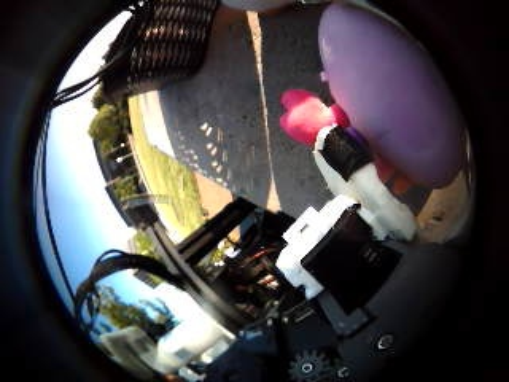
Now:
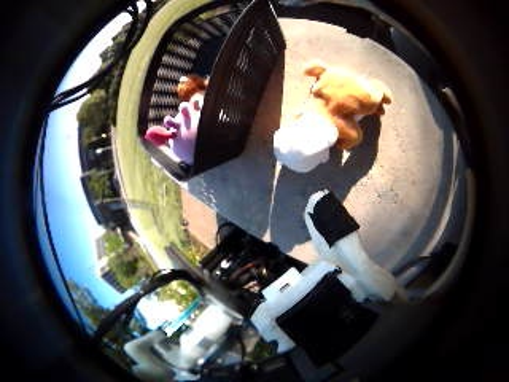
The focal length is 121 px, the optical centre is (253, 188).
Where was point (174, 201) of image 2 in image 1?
[192, 191]
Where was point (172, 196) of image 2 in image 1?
[190, 187]
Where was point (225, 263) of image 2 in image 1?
[231, 251]
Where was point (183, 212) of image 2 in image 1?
[202, 201]
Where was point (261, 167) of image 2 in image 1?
[234, 59]
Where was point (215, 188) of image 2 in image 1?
[191, 135]
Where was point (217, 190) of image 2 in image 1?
[193, 137]
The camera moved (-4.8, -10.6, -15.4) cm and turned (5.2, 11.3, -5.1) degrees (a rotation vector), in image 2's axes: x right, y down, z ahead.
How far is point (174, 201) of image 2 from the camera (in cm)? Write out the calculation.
Same point in image 1: (192, 191)
Lens distortion: too large to triangulate
Depth by eye: about 176.4 cm
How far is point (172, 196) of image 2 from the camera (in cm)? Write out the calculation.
Same point in image 1: (190, 187)
Lens distortion: too large to triangulate
Depth by eye: about 173.1 cm
